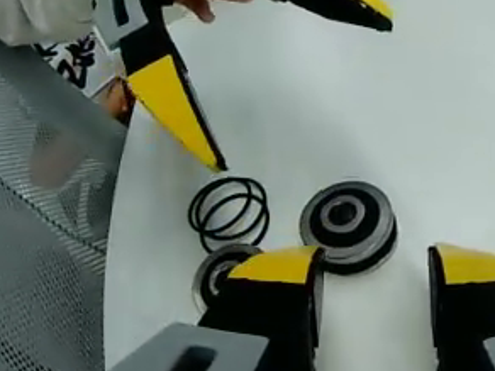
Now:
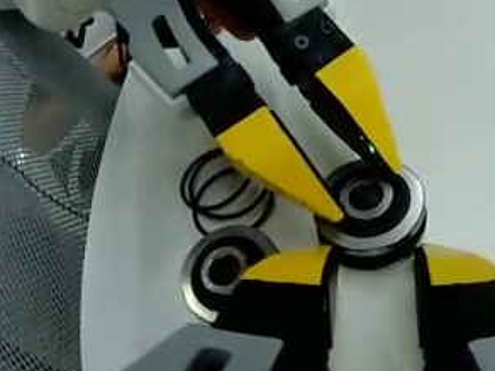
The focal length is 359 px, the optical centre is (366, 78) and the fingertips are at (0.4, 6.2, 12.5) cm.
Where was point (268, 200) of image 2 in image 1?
[265, 220]
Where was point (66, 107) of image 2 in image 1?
[74, 143]
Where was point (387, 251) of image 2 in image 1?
[365, 258]
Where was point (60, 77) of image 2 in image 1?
[65, 115]
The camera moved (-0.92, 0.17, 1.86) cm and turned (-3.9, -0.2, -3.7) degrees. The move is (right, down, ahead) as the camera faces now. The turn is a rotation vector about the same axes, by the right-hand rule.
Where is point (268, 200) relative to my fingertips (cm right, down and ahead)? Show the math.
Same point in image 1: (265, 220)
Lens distortion: too large to triangulate
Depth ≈ 14.9 cm
Right of the camera ≈ -4.3 cm
Down from the camera ≈ 5.4 cm
From the fingertips = (right, down, depth) − fingertips = (-4.3, 5.4, 14.9) − (0.4, 6.2, 12.5) = (-4.7, -0.8, 2.4) cm
Between the fingers? no
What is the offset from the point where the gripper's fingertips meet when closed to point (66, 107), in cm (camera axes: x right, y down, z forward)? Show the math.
Same point in image 1: (74, 143)
Lens distortion: too large to triangulate
Depth ≈ 20.5 cm
Right of the camera ≈ -23.2 cm
Down from the camera ≈ 2.2 cm
From the fingertips = (right, down, depth) − fingertips = (-23.2, 2.2, 20.5) − (0.4, 6.2, 12.5) = (-23.6, -4.0, 8.0) cm
Between the fingers? no
